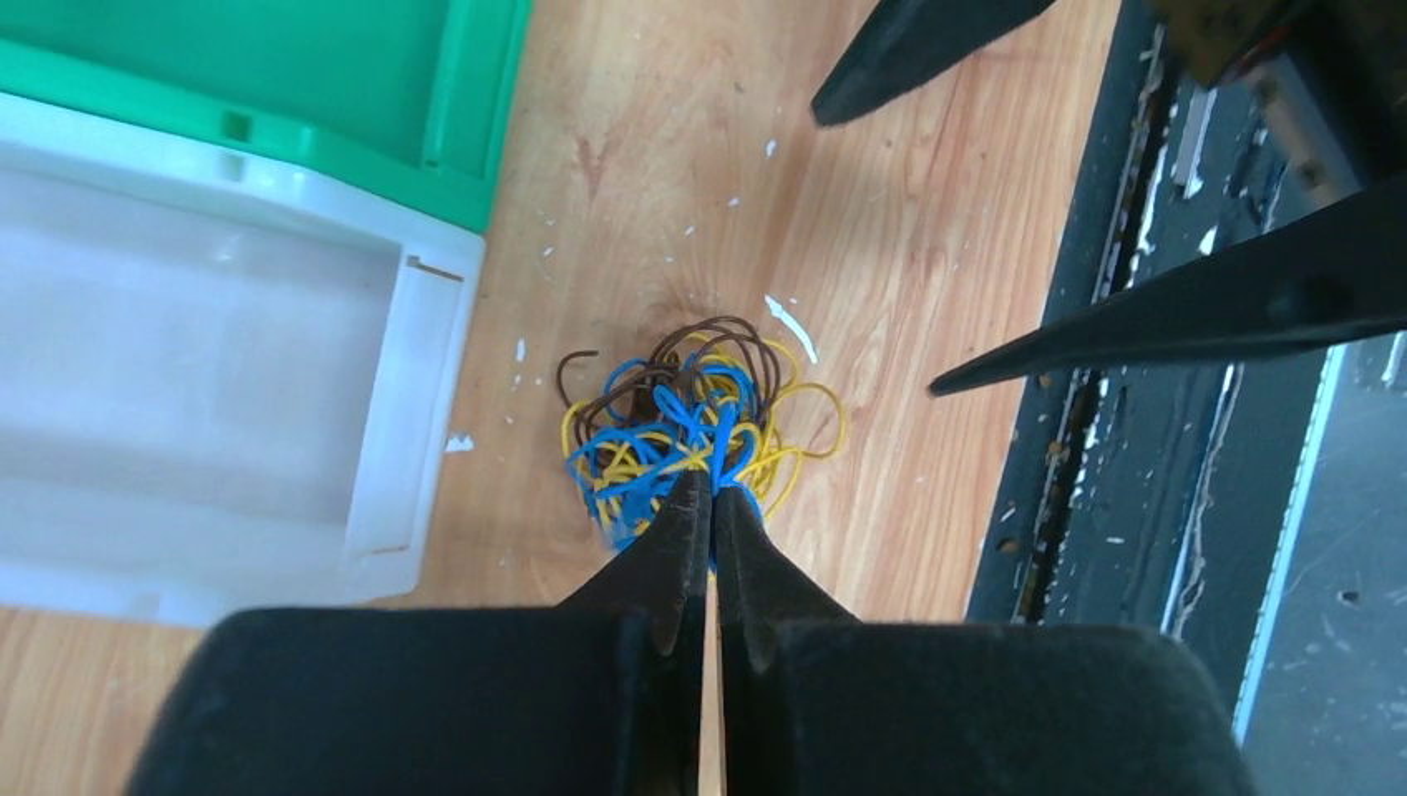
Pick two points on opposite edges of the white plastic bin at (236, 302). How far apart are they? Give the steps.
Actual size ~ 11.9 cm
Edges: (152, 619), (245, 155)
Size in the image = sqrt((245 - 152)**2 + (619 - 155)**2) = 473 px
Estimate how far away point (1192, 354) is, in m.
0.127
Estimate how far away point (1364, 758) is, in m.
0.369
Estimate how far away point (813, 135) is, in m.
0.288
